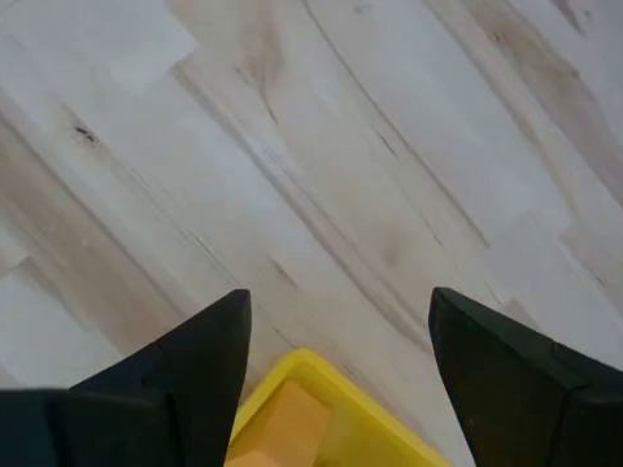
Tell me the distance between the camera and the surface at (x=60, y=42). No need to be exact. 20 centimetres
Estimate the true distance between the surface at (x=619, y=195) and the surface at (x=207, y=446). No need to be exact. 27 centimetres
How much distance separates the camera from the surface at (x=502, y=266)? No need to be exact. 23 centimetres
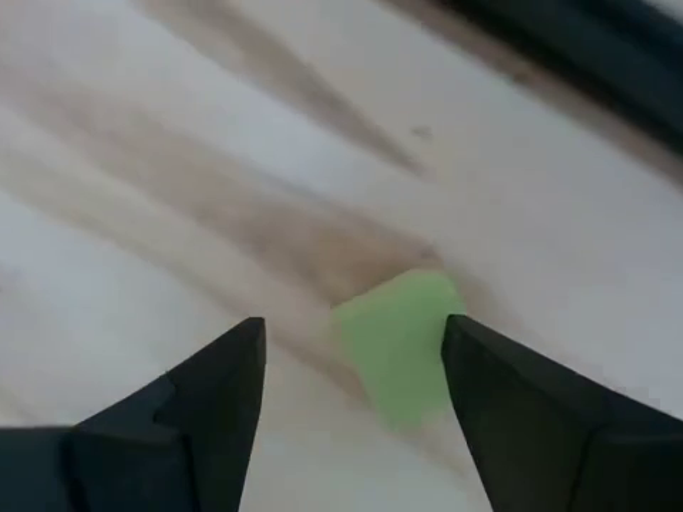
Tell me the distance between the camera and the surface at (x=501, y=169). No need to be exact. 14 centimetres
Estimate the true distance between the surface at (x=232, y=433) and the surface at (x=181, y=114). No need to be exact. 10 centimetres
How much distance separates the camera from the surface at (x=420, y=361)? No need to be exact. 13 centimetres
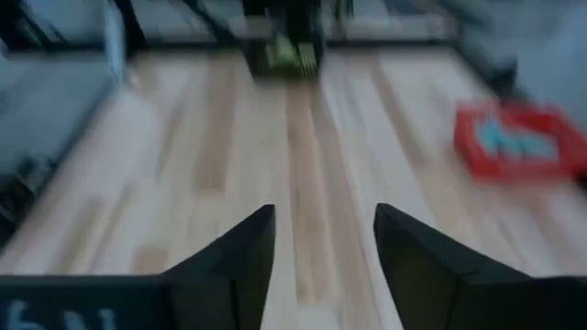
Tell me the distance between the camera and the surface at (x=496, y=83). No need to be exact. 57 centimetres
Estimate the true distance between the surface at (x=182, y=125) and the surface at (x=498, y=31). No need to be exact. 356 centimetres
How much distance separates the camera from the surface at (x=32, y=200)? No need to be exact. 36 centimetres
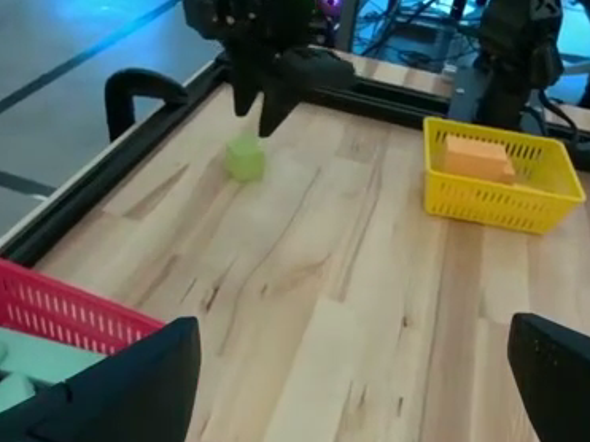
Tell me the distance between the camera and the surface at (x=11, y=121). No need to be exact. 208 centimetres
Estimate the true distance between the surface at (x=528, y=377) and the surface at (x=423, y=320). No need to be exact. 33 centimetres
How much distance separates the camera from the surface at (x=423, y=320)? No need to be exact. 41 centimetres
